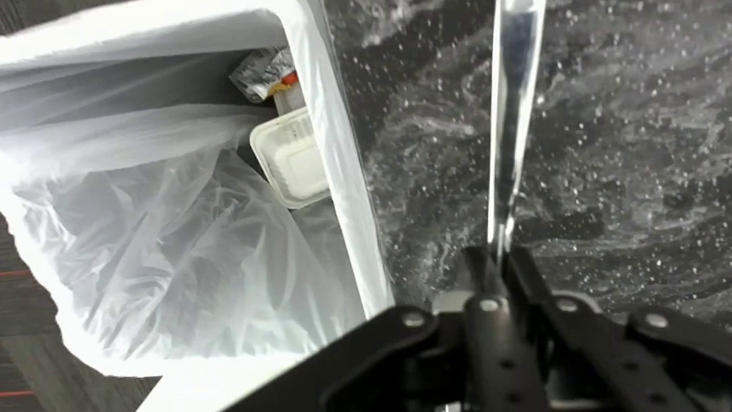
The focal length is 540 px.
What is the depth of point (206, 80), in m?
0.795
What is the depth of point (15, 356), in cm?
178.3
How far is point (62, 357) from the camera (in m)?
1.749
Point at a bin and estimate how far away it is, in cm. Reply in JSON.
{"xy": [188, 274], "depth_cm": 67.1}
